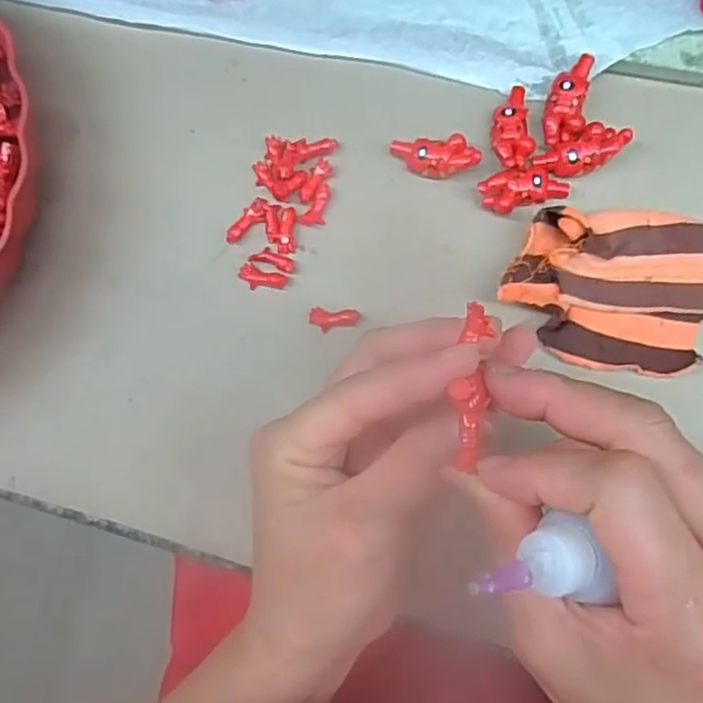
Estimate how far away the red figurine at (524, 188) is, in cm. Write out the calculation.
Edge pixels: (482, 206), (568, 183)
Actual span ~ 4.1 cm
Span in pixels = sqrt((568 - 482)**2 + (206 - 183)**2) = 89 px
Focal length ~ 660 px
Distance from the camera = focal length * actual span / span in pixels = 660 * 4.1 / 89 = 30.4 cm
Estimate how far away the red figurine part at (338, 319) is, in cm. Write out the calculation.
Edge pixels: (308, 316), (360, 319)
Actual span ~ 2.4 cm
Span in pixels = sqrt((360 - 308)**2 + (319 - 316)**2) = 52 px
Distance from the camera = focal length * actual span / span in pixels = 660 * 2.4 / 52 = 30.5 cm
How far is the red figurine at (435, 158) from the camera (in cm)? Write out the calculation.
Edge pixels: (402, 161), (480, 151)
Actual span ~ 3.7 cm
Span in pixels = sqrt((480 - 402)**2 + (161 - 151)**2) = 79 px
Distance from the camera = focal length * actual span / span in pixels = 660 * 3.7 / 79 = 30.9 cm
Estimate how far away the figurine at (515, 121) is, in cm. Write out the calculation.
Edge pixels: (511, 87), (525, 165)
Actual span ~ 3.7 cm
Span in pixels = sqrt((525 - 511)**2 + (165 - 87)**2) = 79 px
Distance from the camera = focal length * actual span / span in pixels = 660 * 3.7 / 79 = 30.9 cm
